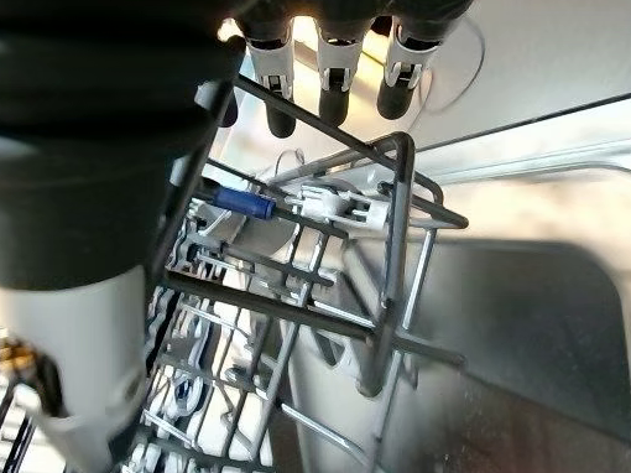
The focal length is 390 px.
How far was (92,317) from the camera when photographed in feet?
0.273

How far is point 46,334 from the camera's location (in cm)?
7.5

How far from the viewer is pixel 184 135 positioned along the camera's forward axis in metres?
0.066

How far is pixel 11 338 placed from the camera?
0.248 feet

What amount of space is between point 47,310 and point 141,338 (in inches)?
1.52

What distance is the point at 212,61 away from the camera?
0.063 m

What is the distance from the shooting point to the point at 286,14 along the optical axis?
0.099m

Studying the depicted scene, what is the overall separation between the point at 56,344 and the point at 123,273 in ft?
0.065

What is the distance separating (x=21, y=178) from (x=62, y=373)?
0.189ft

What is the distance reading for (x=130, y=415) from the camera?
0.116m

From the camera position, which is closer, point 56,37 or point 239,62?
point 56,37

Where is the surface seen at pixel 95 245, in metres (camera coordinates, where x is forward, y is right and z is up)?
(0.071, -0.042, -0.002)

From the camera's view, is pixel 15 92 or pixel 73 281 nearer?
pixel 15 92

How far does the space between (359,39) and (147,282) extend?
0.332ft

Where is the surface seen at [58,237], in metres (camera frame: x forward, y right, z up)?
(0.064, -0.044, 0.000)

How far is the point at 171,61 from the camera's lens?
2.26 inches

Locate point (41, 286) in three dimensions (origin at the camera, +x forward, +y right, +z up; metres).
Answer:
(0.069, -0.051, -0.009)

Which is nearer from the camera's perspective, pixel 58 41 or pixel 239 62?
pixel 58 41

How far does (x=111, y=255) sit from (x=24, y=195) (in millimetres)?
21

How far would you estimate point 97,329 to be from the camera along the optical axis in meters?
0.087

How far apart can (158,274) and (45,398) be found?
0.138 feet
